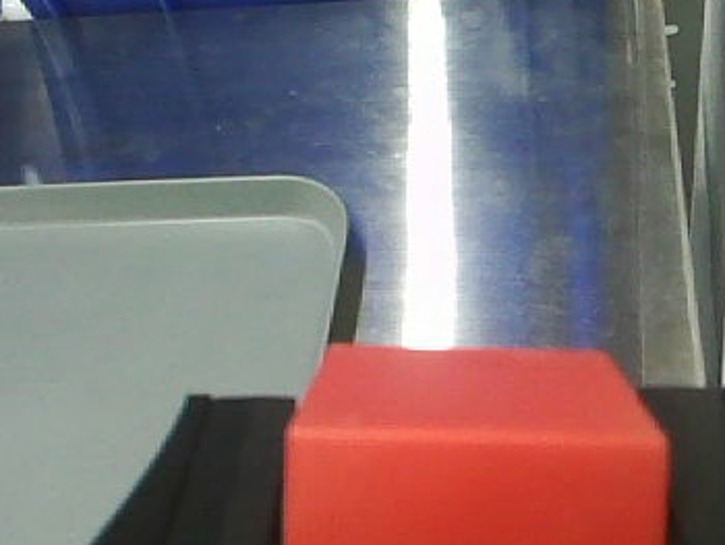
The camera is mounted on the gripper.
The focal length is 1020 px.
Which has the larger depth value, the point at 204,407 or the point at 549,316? the point at 549,316
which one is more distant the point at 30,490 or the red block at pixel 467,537 the point at 30,490
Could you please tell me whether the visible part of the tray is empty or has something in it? It looks empty.
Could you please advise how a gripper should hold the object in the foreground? Grip opposite sides, gently but firmly.
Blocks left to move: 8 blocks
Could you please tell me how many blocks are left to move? There are 8 blocks left to move.
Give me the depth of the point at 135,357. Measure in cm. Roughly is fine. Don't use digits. thirty-nine centimetres
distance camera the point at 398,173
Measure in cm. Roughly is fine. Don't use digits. forty-four centimetres
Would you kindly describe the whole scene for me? A red, block-shaped object fills the lower part of the view, with dark gripper-like parts on either side of it. To the left is a grey tray with a rounded corner, resting on a shiny metallic surface. The surface shows blue reflections and a bright streak of light.
